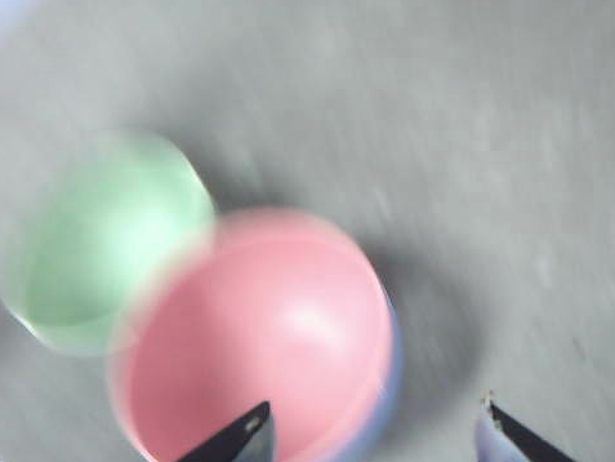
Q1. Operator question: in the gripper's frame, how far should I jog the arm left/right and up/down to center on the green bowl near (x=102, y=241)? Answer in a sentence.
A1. The gripper should go 0.211 m left and 0.046 m down.

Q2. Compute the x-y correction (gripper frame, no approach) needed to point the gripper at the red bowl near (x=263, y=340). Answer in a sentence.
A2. To line the gripper up with the red bowl near (x=263, y=340) in its own frame, it should move 0.075 m left and 0.090 m down.

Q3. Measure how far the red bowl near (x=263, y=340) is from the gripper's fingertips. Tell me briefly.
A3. About 0.265 m straight-line.

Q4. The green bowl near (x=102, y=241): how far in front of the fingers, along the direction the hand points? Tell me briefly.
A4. Something like 0.323 m.

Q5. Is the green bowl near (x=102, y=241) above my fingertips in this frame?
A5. Yes.

